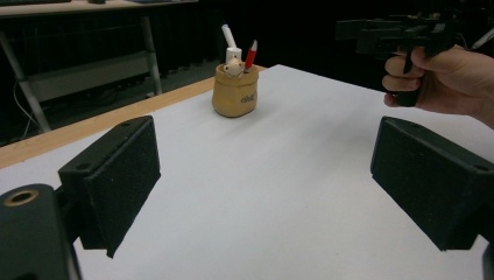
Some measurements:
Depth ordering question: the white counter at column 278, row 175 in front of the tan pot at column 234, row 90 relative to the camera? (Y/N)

Y

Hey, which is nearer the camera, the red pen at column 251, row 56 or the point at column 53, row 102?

red pen at column 251, row 56

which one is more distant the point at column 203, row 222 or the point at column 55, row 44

point at column 55, row 44

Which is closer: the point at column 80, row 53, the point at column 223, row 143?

point at column 223, row 143

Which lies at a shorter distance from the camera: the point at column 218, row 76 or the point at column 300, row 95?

point at column 218, row 76

